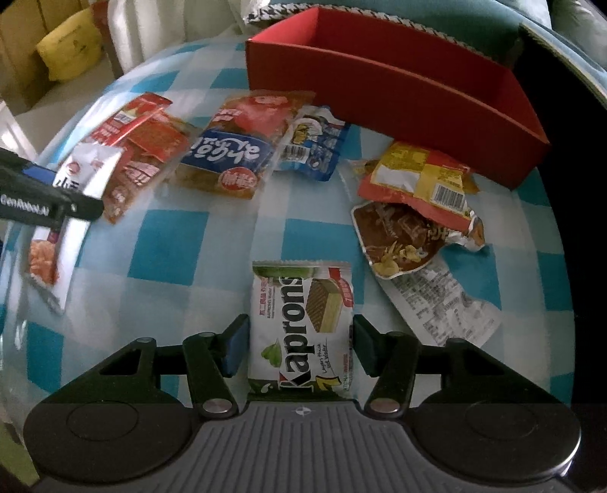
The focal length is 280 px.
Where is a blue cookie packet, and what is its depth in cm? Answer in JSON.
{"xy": [314, 144], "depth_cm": 20.1}
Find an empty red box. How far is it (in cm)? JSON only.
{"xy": [379, 94], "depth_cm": 20.0}
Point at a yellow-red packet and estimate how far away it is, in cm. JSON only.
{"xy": [417, 178], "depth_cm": 17.4}
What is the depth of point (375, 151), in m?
0.22
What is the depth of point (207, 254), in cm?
17.5
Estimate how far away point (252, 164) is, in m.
0.18
